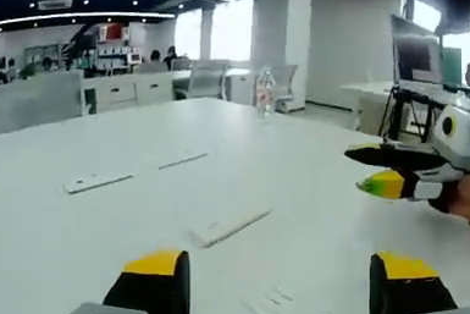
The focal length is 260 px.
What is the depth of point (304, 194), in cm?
41.9
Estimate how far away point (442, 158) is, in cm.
28.0
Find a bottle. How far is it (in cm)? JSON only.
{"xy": [265, 104], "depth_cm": 83.6}
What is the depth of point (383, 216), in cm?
34.7
